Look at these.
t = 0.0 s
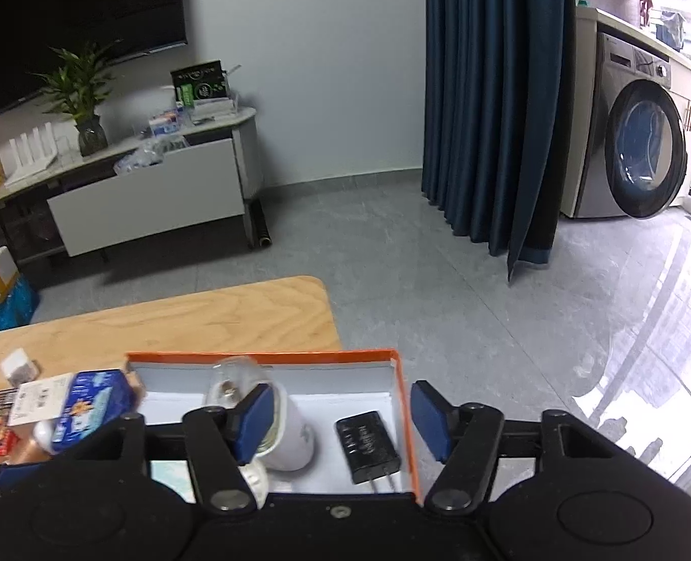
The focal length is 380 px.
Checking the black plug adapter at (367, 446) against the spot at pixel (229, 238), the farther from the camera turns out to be the spot at pixel (229, 238).
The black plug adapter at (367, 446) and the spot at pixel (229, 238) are 1226 mm apart.
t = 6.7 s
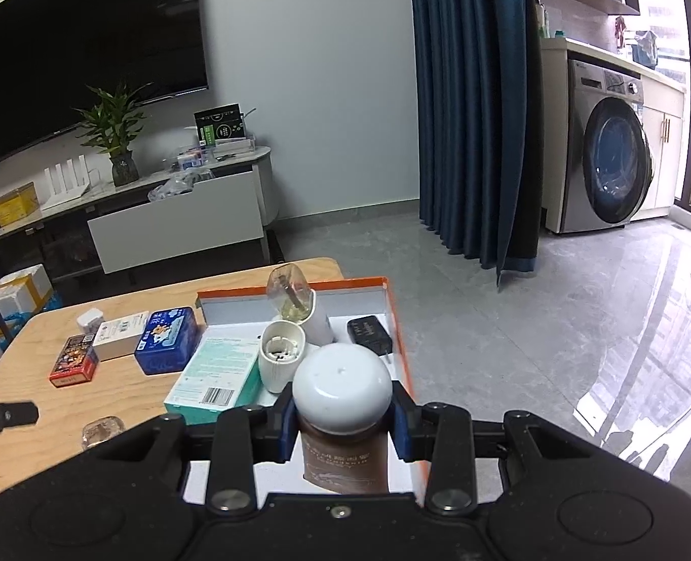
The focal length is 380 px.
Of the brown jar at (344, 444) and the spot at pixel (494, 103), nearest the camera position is the brown jar at (344, 444).
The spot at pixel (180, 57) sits 1220 mm from the camera.
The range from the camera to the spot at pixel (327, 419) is 100 mm.
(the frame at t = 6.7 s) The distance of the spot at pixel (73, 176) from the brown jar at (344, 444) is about 1765 mm.
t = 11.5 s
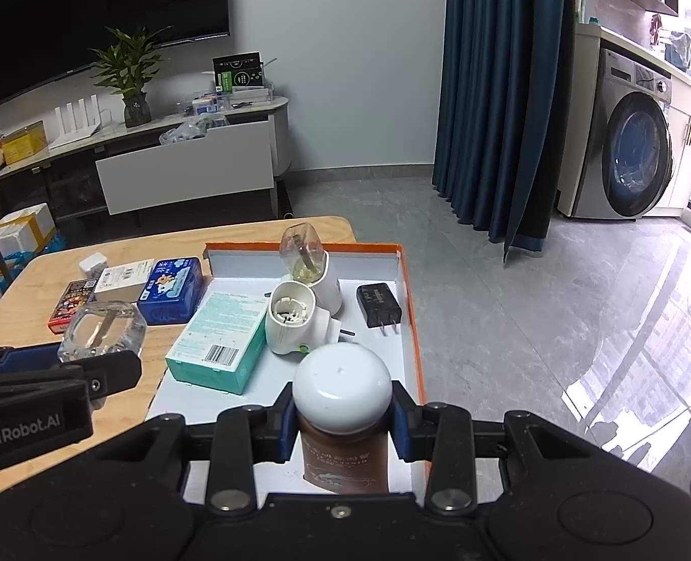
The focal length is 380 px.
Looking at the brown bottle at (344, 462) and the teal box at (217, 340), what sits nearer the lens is the brown bottle.
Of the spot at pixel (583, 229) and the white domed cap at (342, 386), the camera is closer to the white domed cap at (342, 386).
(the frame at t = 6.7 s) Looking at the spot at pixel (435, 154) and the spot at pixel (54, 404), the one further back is the spot at pixel (435, 154).
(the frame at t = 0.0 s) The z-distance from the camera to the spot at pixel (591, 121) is 1132 mm.
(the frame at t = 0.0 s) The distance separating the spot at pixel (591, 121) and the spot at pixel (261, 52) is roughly 1281 mm.
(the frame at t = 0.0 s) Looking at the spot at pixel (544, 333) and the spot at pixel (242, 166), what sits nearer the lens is the spot at pixel (544, 333).
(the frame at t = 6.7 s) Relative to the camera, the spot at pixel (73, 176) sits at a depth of 1301 mm.
